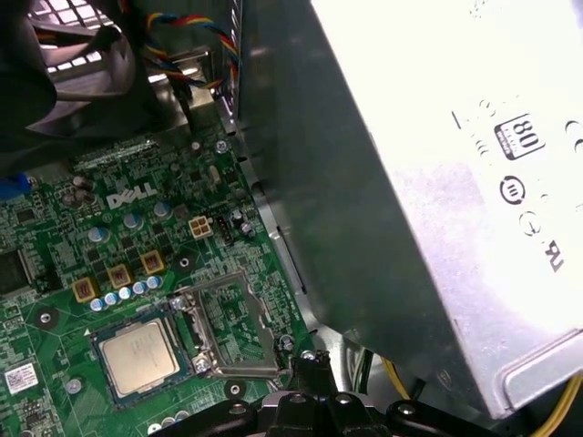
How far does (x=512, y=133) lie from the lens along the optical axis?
81 millimetres

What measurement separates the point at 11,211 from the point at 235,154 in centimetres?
12.5

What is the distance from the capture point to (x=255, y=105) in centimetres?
16.0

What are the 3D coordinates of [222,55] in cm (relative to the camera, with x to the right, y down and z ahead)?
(-3.3, -8.1, 17.3)

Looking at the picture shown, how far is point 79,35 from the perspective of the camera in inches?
4.99

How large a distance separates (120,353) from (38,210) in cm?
8.9

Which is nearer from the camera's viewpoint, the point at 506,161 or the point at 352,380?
the point at 506,161

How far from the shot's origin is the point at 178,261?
202 mm

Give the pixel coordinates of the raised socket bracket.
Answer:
(229, 323)

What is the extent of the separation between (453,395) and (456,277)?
0.104 ft

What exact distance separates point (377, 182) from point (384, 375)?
0.180m

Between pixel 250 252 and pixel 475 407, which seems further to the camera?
pixel 250 252

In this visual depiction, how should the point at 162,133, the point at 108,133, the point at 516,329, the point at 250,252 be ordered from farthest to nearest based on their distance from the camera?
1. the point at 250,252
2. the point at 162,133
3. the point at 108,133
4. the point at 516,329

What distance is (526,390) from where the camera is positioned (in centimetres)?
7.3

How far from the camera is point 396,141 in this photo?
7.7 centimetres

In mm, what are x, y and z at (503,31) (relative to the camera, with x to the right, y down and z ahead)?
(50, -45, 84)

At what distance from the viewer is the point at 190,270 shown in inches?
7.97

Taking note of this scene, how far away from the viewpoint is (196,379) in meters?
0.195
